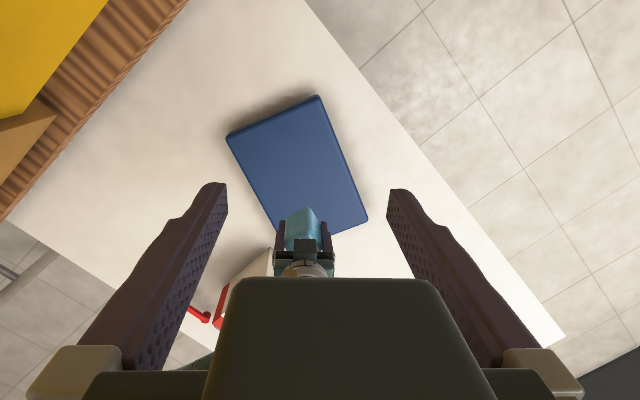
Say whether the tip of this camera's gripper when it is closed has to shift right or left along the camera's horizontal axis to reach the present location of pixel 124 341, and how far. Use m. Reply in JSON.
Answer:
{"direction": "left", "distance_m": 0.039}

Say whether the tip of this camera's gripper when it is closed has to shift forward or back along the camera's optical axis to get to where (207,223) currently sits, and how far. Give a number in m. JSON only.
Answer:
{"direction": "back", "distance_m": 0.040}

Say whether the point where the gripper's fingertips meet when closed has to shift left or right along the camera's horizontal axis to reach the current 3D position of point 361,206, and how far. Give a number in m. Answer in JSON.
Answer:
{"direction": "right", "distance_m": 0.103}

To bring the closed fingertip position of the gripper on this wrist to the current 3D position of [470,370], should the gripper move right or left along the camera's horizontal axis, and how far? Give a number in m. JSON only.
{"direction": "right", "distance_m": 0.022}

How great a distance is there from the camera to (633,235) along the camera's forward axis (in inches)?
80.81

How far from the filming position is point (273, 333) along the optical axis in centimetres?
4.0

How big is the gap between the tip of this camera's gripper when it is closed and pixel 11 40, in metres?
0.466

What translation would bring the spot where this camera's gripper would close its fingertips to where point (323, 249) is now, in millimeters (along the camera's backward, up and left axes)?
(-338, -75, -11)

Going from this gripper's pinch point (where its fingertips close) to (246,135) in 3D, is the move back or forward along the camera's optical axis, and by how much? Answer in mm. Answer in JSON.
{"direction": "forward", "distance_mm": 523}

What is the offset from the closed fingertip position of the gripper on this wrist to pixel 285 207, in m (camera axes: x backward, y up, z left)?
(-0.600, -0.017, 0.074)

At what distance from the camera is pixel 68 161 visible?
745 millimetres

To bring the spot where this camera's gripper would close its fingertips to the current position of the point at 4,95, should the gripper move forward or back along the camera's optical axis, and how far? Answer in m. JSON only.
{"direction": "forward", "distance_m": 0.303}

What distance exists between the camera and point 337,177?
743mm

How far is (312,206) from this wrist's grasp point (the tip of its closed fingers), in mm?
603

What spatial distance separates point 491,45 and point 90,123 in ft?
5.328

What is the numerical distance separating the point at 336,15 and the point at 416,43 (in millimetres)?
385

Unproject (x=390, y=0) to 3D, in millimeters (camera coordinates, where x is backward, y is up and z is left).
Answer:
(-1435, 863, -305)

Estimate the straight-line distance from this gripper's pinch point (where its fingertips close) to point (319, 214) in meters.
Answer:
0.614

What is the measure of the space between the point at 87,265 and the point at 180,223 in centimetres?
94.3

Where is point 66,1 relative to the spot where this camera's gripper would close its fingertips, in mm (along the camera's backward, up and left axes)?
(-249, 250, 314)
